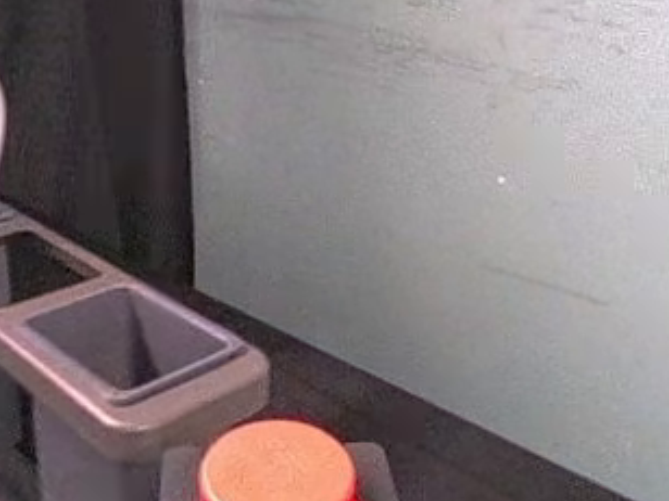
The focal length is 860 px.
**Question:** Which lies at the greater depth: pixel (470, 491) or pixel (135, 228)? Use a full sentence.
**Answer:** Of pixel (470, 491) and pixel (135, 228), the more distant from the viewpoint is pixel (135, 228).

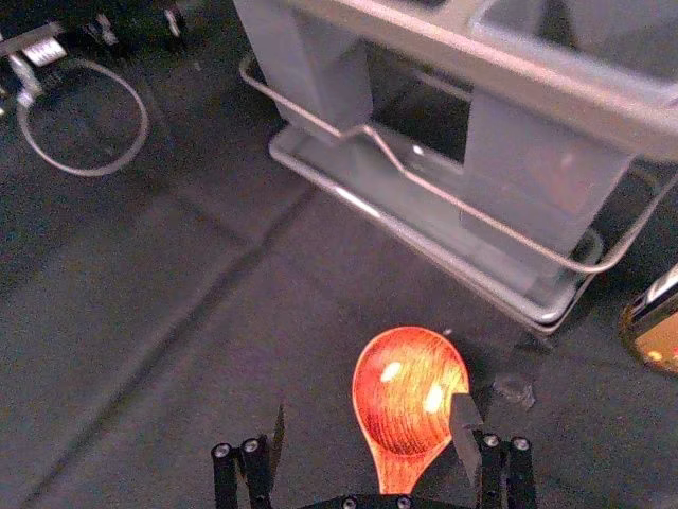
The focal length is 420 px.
**Question:** Which lies at the greater depth: pixel (582, 22) or pixel (589, 314)? Use a full sentence.
**Answer:** Of pixel (582, 22) and pixel (589, 314), the more distant from the viewpoint is pixel (589, 314).

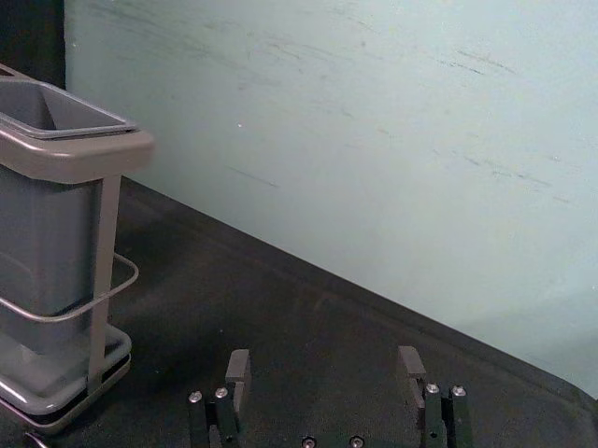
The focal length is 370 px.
**Question:** Which lies at the greater depth: pixel (537, 81) or pixel (295, 235)? Use a full sentence.
**Answer:** Of pixel (537, 81) and pixel (295, 235), the more distant from the viewpoint is pixel (295, 235).

